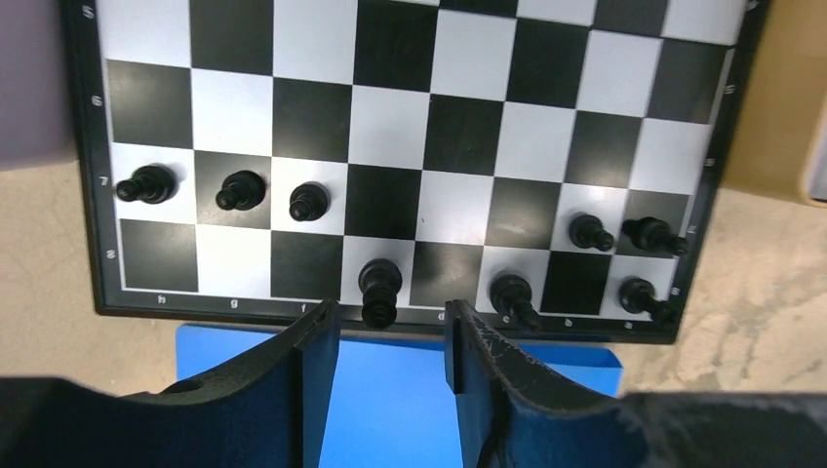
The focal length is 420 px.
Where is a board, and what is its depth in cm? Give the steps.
Position in the image: (484, 119)
Endpoints: (83, 171), (719, 171)
Span in the image = 719 - 83 = 636 px
Physical span ≈ 27.5 cm
Depth = focal length · physical span / span in the image = 420 · 27.5 / 636 = 18.2 cm
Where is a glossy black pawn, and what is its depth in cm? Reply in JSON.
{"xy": [380, 277], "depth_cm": 17.8}
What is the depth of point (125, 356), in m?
0.21
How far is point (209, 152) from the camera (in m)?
0.17
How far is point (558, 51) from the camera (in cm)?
17.1
